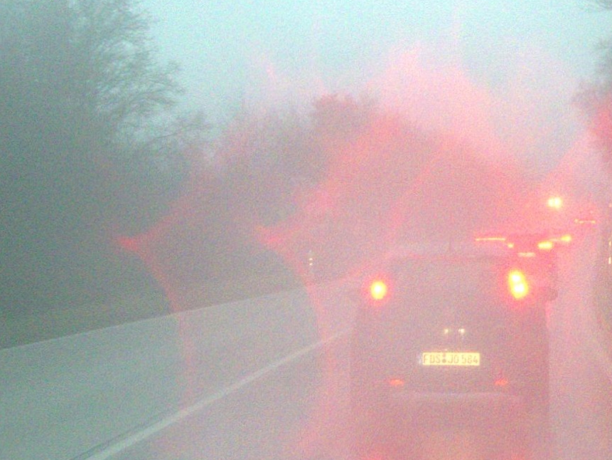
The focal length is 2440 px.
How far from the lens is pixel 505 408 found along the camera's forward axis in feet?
62.1

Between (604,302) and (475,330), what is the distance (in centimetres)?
108

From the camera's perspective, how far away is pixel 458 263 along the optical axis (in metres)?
19.4

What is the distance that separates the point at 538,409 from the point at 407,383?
1044 mm

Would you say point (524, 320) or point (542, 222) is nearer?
point (524, 320)

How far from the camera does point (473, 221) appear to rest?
1920 cm

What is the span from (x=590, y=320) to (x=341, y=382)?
2.01m

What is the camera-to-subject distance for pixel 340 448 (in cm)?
1905

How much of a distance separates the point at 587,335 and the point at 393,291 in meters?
1.57

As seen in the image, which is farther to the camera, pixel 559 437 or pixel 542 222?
pixel 542 222

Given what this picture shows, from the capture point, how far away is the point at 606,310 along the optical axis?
19.1 m

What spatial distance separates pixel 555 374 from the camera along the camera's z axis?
1892 cm

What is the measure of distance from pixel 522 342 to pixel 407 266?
1139 mm

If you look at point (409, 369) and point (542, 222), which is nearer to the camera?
point (409, 369)

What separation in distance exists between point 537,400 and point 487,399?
39 centimetres

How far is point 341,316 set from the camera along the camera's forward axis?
19.1m

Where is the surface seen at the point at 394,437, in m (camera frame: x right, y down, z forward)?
(0.69, 1.60, 18.98)

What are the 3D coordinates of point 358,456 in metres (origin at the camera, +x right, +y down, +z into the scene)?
(0.41, 1.76, 19.06)

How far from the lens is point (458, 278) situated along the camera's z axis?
1913 centimetres

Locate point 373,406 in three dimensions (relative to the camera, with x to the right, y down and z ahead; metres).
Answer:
(0.53, 1.37, 19.03)

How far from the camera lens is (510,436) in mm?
18923
